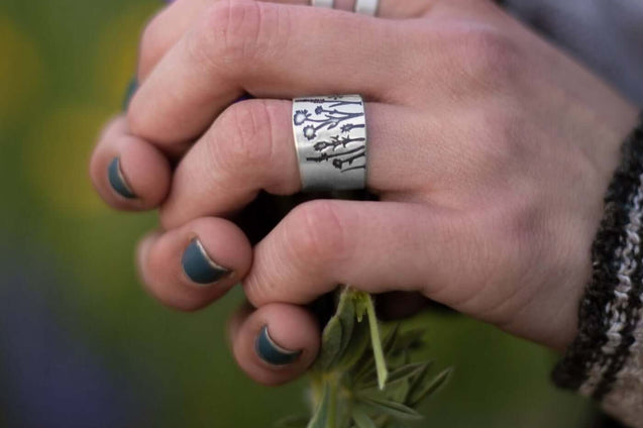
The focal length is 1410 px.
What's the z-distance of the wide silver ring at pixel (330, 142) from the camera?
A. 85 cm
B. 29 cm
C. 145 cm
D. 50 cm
B. 29 cm
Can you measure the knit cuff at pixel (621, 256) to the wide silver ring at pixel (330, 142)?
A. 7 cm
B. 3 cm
A. 7 cm
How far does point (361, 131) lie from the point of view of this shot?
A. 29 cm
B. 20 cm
A. 29 cm
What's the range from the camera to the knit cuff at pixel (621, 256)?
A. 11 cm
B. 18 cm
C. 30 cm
C. 30 cm
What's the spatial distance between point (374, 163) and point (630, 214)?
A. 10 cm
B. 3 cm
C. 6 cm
C. 6 cm
